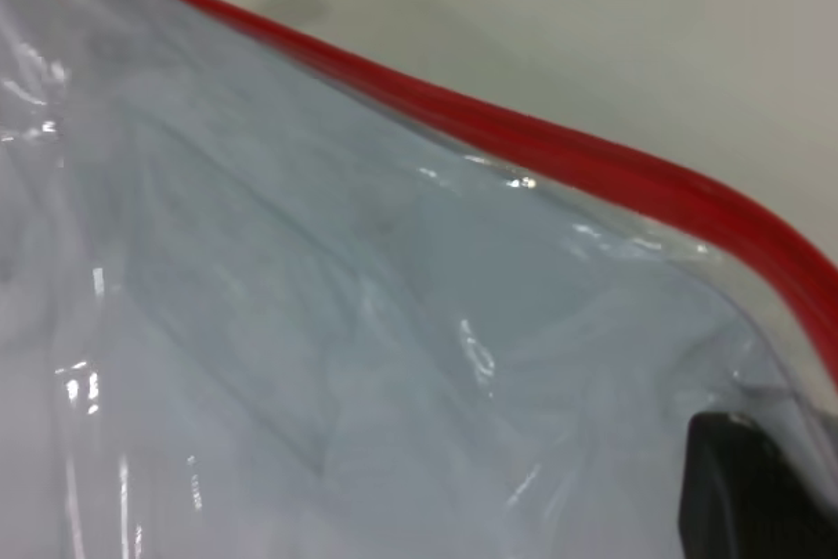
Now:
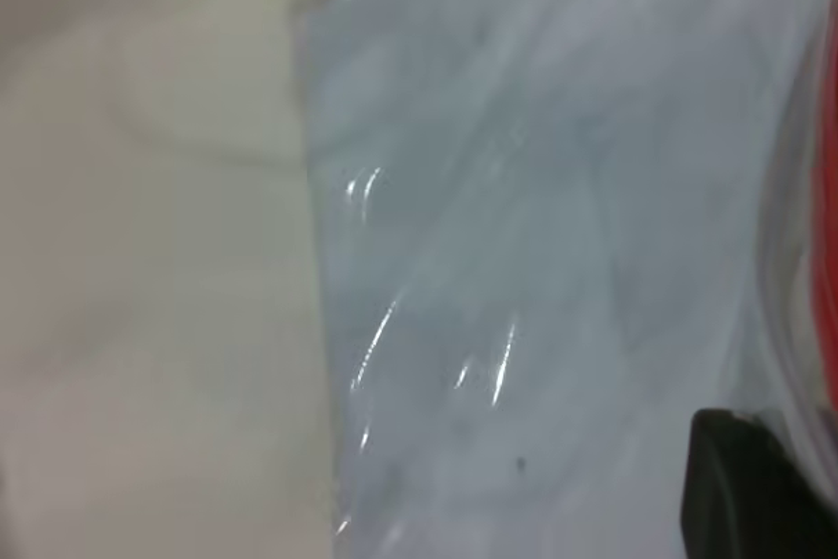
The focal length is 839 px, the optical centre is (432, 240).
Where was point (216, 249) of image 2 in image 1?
out of view
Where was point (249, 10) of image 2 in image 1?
out of view
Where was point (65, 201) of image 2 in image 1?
out of view
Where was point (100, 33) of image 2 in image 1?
out of view
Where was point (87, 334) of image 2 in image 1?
out of view
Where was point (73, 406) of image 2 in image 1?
out of view
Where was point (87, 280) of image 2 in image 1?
out of view
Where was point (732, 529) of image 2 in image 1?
on the gripper
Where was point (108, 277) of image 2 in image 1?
out of view
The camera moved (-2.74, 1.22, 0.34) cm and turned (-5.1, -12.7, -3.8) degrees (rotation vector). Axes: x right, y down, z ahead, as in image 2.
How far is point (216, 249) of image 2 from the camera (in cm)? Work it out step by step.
Match in image 1: out of view, so can't triangulate
Estimated depth: about 34.5 cm
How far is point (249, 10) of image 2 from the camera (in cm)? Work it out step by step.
Match in image 1: out of view, so can't triangulate
Estimated depth: about 38.3 cm
